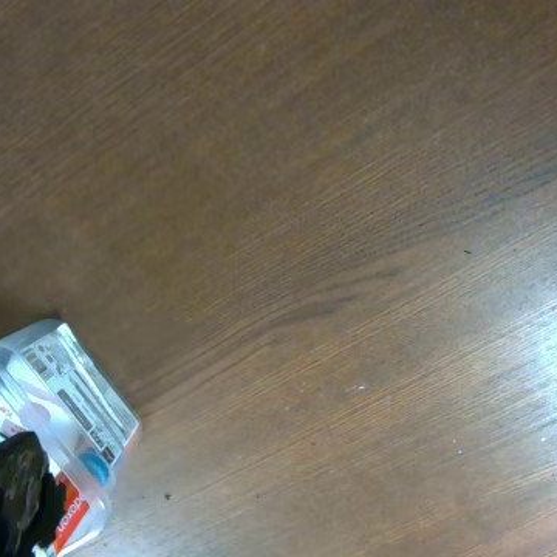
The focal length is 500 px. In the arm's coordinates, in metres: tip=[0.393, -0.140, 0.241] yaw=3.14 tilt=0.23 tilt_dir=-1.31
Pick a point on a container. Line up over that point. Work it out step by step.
Container: pixel (28, 384)
Where the gripper would land: (311, 253)
Offset right in the image ≈ -0.159 m
Offset up in the image ≈ -0.065 m
Image right, in the arm's axes = (cos(yaw), sin(yaw)) = (cos(3.14), sin(3.14)) = (-1.000, 0.002)
Image up, in the arm's axes = (-sin(yaw), cos(yaw)) = (-0.002, -1.000)
Move = offset right × image right + offset up × image up = -0.159 × (-1.000, 0.002) + (-0.065) × (-0.002, -1.000) = (0.159, 0.065) m
Goal = tip + move = (0.393, -0.140) + (0.159, 0.065) = (0.552, -0.075) m
Distance to move = √(0.159² + 0.065²) = 0.172 m
Lined up before moving (within 0.02 m)? 0.172 ≥ 0.02, so no
